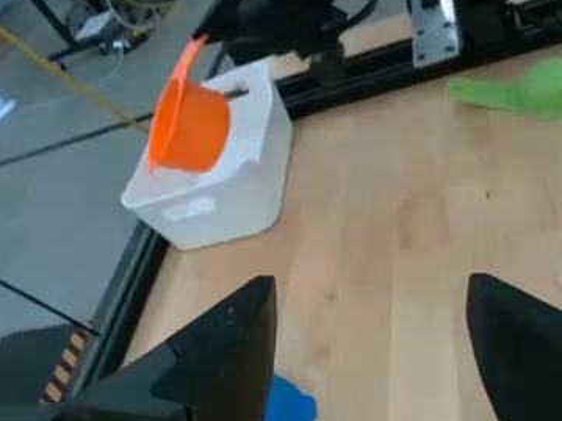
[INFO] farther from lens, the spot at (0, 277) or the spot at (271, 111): spot at (0, 277)
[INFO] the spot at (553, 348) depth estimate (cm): 6.8
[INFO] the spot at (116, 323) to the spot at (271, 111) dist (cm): 25.8
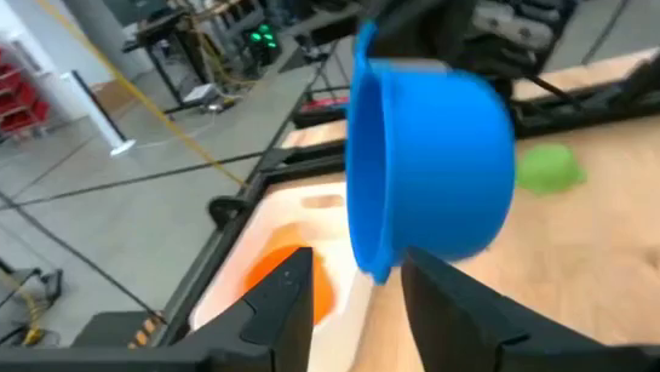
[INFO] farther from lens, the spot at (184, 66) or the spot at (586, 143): spot at (184, 66)
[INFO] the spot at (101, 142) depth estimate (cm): 477.1
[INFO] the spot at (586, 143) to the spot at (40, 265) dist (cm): 325.7
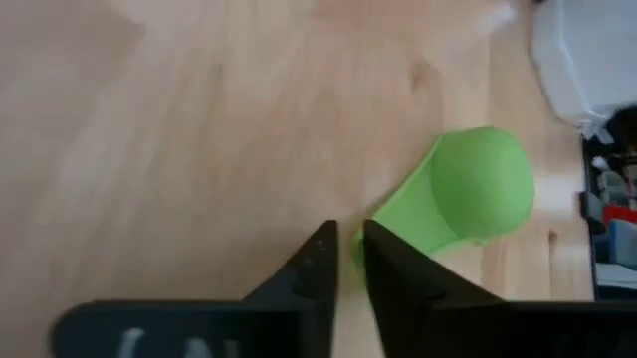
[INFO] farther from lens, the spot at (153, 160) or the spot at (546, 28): spot at (546, 28)
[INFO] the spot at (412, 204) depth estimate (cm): 14.2
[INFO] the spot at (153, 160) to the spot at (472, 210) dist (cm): 12.4
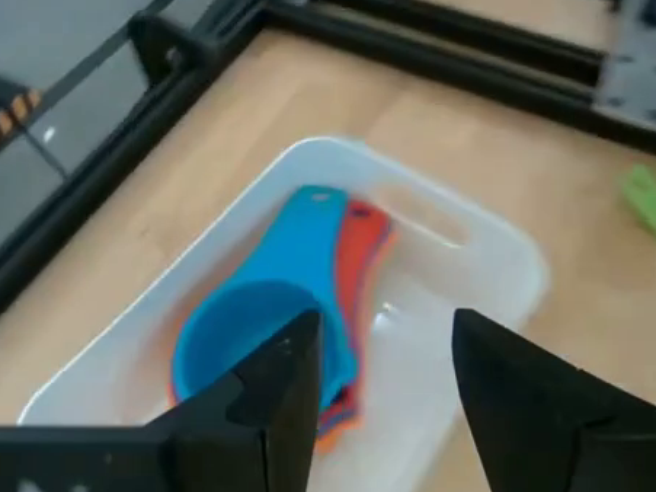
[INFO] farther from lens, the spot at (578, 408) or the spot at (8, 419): spot at (8, 419)
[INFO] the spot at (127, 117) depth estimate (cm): 33.0
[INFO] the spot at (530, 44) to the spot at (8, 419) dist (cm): 41.9
